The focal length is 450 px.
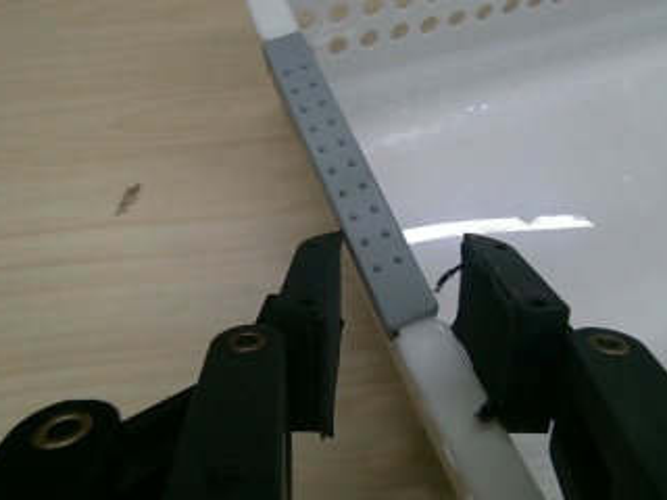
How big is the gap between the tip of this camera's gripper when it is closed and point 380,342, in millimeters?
59

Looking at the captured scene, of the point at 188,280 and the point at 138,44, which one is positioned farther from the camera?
the point at 138,44

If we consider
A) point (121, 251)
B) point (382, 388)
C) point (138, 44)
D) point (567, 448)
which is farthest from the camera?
point (138, 44)

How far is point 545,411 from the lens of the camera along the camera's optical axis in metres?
0.077

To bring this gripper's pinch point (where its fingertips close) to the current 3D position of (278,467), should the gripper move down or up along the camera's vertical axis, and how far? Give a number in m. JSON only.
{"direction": "down", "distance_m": 0.016}

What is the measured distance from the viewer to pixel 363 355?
0.163m

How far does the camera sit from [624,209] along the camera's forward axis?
0.183m

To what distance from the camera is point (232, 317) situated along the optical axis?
0.169m

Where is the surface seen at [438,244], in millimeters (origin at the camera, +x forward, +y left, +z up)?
(179, -42, 2)

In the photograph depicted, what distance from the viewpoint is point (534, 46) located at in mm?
217

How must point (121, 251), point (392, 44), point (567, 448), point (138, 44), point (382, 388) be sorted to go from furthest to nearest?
point (138, 44), point (392, 44), point (121, 251), point (382, 388), point (567, 448)

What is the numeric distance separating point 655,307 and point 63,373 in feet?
0.714

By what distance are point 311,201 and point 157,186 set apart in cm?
6.4

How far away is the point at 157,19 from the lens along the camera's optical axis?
0.770 ft

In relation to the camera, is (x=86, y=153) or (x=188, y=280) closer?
(x=188, y=280)

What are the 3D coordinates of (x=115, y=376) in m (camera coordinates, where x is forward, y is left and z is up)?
(0.160, 0.074, -0.043)

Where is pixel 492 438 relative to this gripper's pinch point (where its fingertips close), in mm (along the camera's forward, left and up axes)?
(-37, -10, -25)

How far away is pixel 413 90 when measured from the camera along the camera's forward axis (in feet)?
0.686

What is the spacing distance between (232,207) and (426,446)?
0.385 feet

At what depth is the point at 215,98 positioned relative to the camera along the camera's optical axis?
0.213m

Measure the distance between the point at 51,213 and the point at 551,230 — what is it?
202 millimetres

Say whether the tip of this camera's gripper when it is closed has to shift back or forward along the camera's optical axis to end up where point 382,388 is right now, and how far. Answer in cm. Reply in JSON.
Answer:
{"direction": "forward", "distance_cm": 4.6}

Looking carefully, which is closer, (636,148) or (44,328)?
(44,328)

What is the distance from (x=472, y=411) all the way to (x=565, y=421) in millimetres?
15

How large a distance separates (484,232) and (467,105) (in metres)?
0.064

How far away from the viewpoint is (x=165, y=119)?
20.7 cm

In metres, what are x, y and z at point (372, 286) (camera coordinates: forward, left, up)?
(0.090, -0.008, -0.007)
